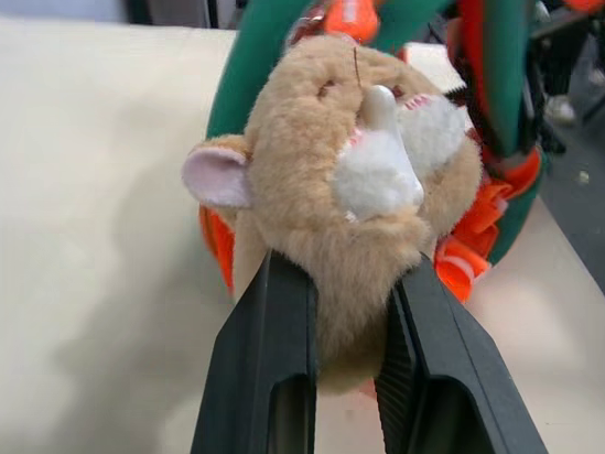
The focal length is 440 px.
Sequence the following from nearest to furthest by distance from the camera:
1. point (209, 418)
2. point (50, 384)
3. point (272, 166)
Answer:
point (209, 418)
point (272, 166)
point (50, 384)

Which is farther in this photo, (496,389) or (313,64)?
(313,64)

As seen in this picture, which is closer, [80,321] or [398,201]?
[398,201]

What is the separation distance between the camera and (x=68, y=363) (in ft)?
0.724

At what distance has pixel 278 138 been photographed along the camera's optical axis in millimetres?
85

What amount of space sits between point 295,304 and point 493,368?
0.099 feet

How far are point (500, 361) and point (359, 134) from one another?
4.9cm

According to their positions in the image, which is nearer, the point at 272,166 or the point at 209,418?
the point at 209,418

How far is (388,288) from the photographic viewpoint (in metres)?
0.072

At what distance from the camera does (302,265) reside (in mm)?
73

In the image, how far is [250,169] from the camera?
88 millimetres

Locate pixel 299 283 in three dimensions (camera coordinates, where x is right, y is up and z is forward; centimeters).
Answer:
(-0.1, -0.9, 6.9)

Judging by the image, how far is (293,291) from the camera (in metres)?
0.068

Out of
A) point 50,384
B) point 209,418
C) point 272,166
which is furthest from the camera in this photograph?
point 50,384

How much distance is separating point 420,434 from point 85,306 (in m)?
0.226

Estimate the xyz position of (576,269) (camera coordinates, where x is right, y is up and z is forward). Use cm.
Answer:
(20.0, -3.1, 31.3)

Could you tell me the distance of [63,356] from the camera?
0.223 metres

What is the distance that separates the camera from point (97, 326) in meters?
0.236

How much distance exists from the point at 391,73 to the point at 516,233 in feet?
0.643

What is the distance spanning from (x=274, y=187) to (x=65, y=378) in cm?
19.2

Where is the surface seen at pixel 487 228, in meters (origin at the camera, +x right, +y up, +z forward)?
(0.106, -0.001, 0.246)

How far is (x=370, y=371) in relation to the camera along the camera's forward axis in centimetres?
7.5

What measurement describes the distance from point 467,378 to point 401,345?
0.033ft
